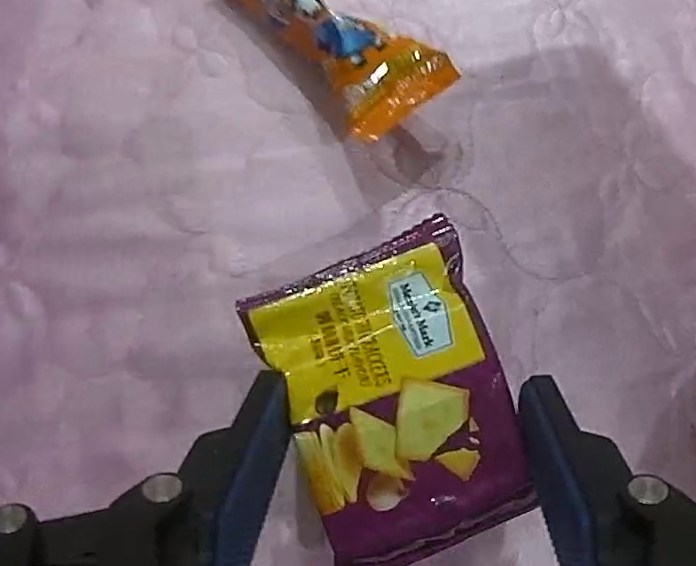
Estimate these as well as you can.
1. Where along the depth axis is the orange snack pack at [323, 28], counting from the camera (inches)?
6.0 in
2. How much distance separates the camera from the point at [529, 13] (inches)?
7.5 in
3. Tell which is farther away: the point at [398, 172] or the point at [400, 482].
the point at [398, 172]
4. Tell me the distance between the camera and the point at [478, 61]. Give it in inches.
7.2 in
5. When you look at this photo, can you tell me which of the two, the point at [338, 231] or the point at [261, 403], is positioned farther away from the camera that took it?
the point at [338, 231]
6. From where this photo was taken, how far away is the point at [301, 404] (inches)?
4.7 in
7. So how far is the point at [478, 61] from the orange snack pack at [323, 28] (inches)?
2.5 in
